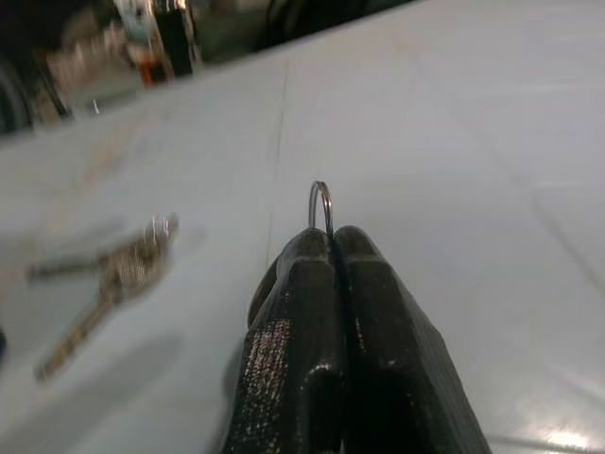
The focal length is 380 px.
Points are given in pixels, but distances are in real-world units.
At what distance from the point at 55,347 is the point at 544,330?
15.7 cm

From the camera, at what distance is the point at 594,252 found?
0.12 meters

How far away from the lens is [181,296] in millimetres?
145

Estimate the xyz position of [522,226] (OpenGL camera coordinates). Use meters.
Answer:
(0.082, -0.003, -0.141)

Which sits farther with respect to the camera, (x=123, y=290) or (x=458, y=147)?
(x=458, y=147)

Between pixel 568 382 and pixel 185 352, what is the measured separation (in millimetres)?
109

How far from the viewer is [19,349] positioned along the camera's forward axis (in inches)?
5.32

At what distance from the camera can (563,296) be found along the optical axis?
113 millimetres

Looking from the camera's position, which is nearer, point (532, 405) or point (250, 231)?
point (532, 405)

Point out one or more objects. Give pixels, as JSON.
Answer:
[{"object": "thin metal ring", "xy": [320, 204]}]

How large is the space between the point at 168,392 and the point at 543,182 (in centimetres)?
16.4

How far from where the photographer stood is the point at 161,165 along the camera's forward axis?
0.23 meters

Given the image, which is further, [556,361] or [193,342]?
[193,342]

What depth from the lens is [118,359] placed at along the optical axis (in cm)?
12.6

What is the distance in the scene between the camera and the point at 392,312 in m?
0.06

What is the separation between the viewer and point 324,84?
0.29 meters

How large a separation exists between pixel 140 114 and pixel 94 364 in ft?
0.73

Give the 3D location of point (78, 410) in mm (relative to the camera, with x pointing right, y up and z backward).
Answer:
(-68, -58, -115)
